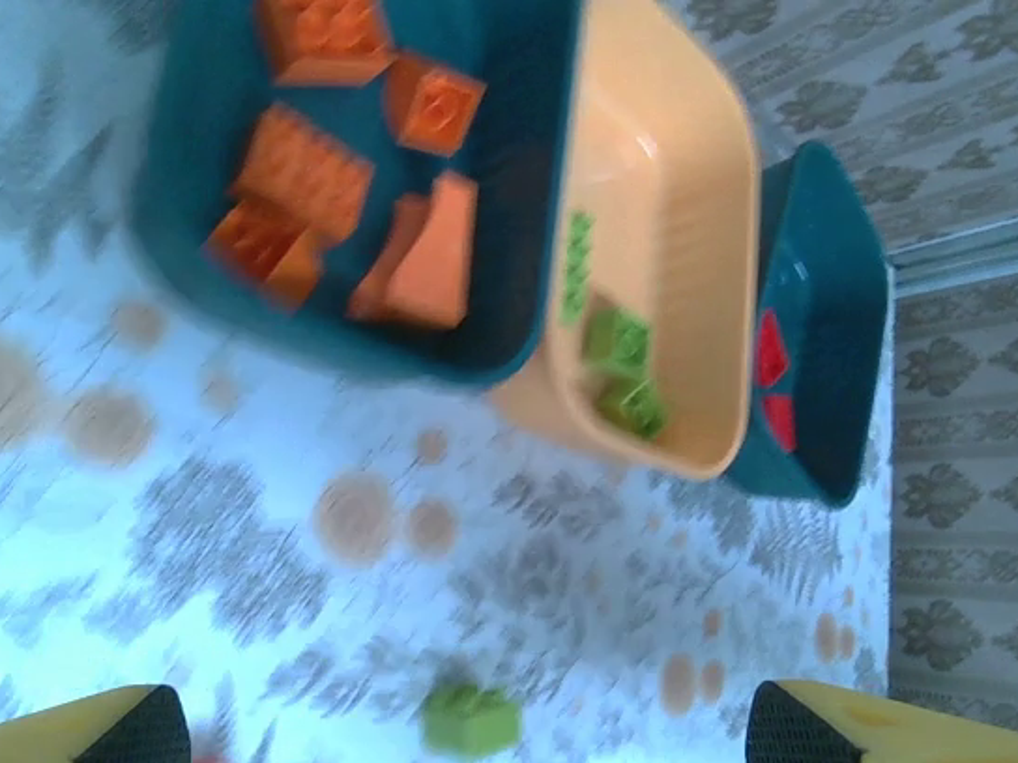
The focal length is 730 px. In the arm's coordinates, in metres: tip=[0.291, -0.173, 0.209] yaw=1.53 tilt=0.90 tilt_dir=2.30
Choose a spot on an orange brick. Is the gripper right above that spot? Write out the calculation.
Orange brick: at (294, 167)
Spot straight below the gripper: (68, 615)
Error right in the picture ≈ 0.064 m
Error up in the picture ≈ 0.167 m
Picture right, in the arm's axes = (cos(yaw), sin(yaw)) = (cos(1.53), sin(1.53)) = (0.041, 0.999)
Picture up, in the arm's axes = (-sin(yaw), cos(yaw)) = (-0.999, 0.041)
Move = error right × picture right + error up × picture up = 0.064 × (0.041, 0.999) + 0.167 × (-0.999, 0.041) = (-0.164, 0.071) m
Target = tip + move = (0.291, -0.173) + (-0.164, 0.071) = (0.127, -0.102) m
Distance to move = √((-0.164)² + 0.071²) = 0.179 m
Lined up (within 0.02 m)? 0.179 ≥ 0.02, so no
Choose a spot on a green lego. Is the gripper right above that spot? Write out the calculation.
Green lego: at (470, 724)
Spot straight below the gripper: (68, 615)
Error right in the picture ≈ 0.149 m
Error up in the picture ≈ -0.053 m
Picture right, in the arm's axes = (cos(yaw), sin(yaw)) = (cos(1.53), sin(1.53)) = (0.041, 0.999)
Picture up, in the arm's axes = (-sin(yaw), cos(yaw)) = (-0.999, 0.041)
Move = error right × picture right + error up × picture up = 0.149 × (0.041, 0.999) + (-0.053) × (-0.999, 0.041) = (0.059, 0.147) m
Target = tip + move = (0.291, -0.173) + (0.059, 0.147) = (0.350, -0.026) m
Distance to move = √(0.059² + 0.147²) = 0.158 m
Lined up (within 0.02 m)? 0.158 ≥ 0.02, so no
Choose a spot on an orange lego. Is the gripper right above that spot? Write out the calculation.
Orange lego: at (433, 101)
Spot straight below the gripper: (68, 615)
Error right in the picture ≈ 0.130 m
Error up in the picture ≈ 0.219 m
Picture right, in the arm's axes = (cos(yaw), sin(yaw)) = (cos(1.53), sin(1.53)) = (0.041, 0.999)
Picture up, in the arm's axes = (-sin(yaw), cos(yaw)) = (-0.999, 0.041)
Move = error right × picture right + error up × picture up = 0.130 × (0.041, 0.999) + 0.219 × (-0.999, 0.041) = (-0.213, 0.139) m
Target = tip + move = (0.291, -0.173) + (-0.213, 0.139) = (0.078, -0.034) m
Distance to move = √((-0.213)² + 0.139²) = 0.254 m
Lined up (within 0.02 m)? 0.254 ≥ 0.02, so no
